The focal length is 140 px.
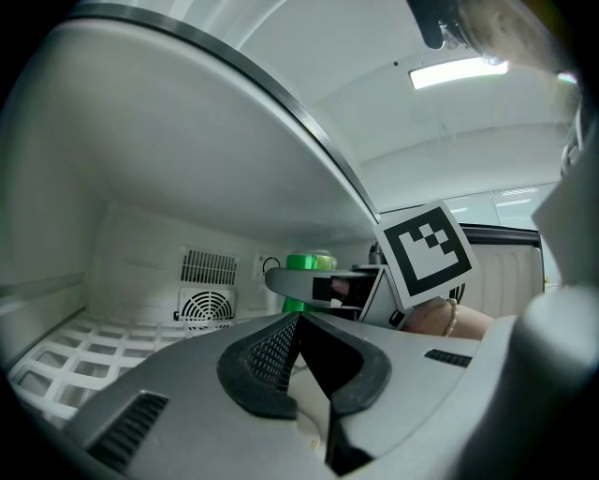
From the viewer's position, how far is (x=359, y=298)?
0.347 feet

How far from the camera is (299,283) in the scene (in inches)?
4.90

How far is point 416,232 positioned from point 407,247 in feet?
0.04

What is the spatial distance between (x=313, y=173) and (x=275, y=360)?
119 mm

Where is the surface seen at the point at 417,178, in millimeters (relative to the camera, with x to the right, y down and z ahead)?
(2071, -1097, 1936)

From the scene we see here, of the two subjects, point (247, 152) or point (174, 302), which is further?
point (174, 302)

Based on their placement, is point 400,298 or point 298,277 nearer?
point 400,298

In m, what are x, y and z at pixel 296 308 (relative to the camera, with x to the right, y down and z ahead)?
(-0.004, 0.072, 0.141)

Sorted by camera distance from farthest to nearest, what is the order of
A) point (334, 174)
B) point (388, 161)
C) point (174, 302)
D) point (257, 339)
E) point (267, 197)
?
1. point (388, 161)
2. point (174, 302)
3. point (267, 197)
4. point (334, 174)
5. point (257, 339)

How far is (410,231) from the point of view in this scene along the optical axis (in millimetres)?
90

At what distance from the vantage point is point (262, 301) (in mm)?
268

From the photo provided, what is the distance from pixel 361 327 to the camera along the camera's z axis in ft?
0.24

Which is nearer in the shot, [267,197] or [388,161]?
[267,197]

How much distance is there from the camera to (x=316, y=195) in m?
0.11

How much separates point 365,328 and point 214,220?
19.5 centimetres

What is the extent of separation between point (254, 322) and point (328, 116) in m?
2.58

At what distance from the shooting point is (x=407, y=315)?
75 millimetres

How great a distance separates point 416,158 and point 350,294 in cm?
315.7

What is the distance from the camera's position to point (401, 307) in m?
0.08

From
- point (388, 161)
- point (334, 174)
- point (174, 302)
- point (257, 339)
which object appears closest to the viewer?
point (257, 339)

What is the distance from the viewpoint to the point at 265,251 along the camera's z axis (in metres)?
0.28

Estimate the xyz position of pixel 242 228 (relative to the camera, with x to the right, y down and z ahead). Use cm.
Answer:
(-8.2, -1.8, 19.5)

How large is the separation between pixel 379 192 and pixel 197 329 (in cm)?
290.8
